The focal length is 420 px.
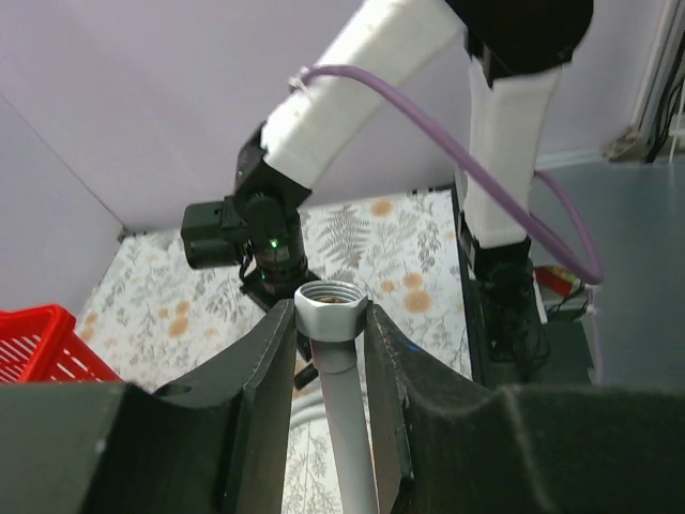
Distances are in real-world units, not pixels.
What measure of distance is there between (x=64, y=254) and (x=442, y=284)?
2.345 feet

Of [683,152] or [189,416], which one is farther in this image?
[683,152]

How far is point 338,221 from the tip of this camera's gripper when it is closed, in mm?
628

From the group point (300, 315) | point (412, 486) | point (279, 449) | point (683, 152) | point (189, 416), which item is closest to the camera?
point (189, 416)

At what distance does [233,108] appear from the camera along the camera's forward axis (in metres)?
0.706

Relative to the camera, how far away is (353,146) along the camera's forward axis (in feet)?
2.446

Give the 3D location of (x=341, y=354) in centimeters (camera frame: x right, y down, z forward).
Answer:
(0.3, 3.1, 13.6)

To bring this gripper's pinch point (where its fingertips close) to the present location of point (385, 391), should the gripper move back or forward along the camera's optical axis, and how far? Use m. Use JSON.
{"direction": "back", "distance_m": 0.064}

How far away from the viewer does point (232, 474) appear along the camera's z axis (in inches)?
2.51

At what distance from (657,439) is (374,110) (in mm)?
334

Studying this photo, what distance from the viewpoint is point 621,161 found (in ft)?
2.209

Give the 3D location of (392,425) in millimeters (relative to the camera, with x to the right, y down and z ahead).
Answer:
(11, 30, 76)

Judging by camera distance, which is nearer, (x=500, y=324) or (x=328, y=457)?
(x=328, y=457)

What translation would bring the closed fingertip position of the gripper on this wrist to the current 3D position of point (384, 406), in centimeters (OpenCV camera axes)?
(1.2, 1.2, -6.4)

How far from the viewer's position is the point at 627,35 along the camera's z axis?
1.891ft

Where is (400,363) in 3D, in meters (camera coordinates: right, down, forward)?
(0.014, 0.022, 0.090)

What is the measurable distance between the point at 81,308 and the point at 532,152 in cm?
84.6

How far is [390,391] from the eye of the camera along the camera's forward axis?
0.258ft

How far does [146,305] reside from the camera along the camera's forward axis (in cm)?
77.1

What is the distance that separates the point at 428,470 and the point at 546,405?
0.101 ft

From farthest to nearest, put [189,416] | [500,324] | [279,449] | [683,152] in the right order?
[683,152] > [500,324] > [279,449] > [189,416]

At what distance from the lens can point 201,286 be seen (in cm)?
76.1

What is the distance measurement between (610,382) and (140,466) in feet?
1.830

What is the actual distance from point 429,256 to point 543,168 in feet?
0.858

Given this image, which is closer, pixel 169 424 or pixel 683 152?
pixel 169 424

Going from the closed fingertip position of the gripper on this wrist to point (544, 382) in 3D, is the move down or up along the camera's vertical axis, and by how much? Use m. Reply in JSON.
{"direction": "down", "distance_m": 0.126}

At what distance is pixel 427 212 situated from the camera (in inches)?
28.41
